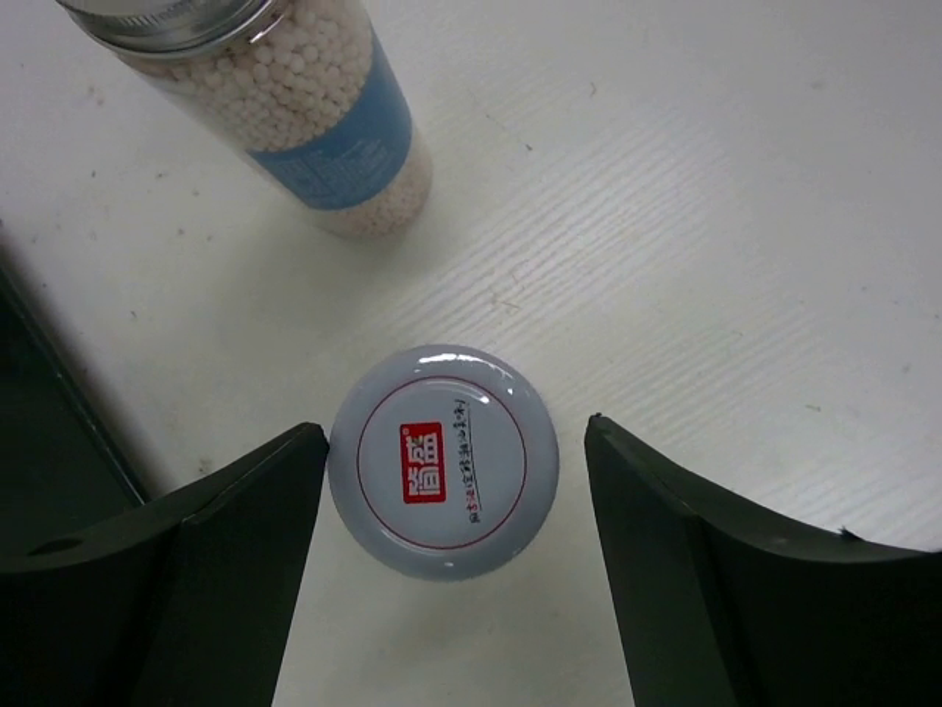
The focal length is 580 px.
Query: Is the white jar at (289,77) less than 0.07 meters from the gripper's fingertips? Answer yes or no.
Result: no
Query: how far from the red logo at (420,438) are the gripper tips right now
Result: Something like 0.4 inches.
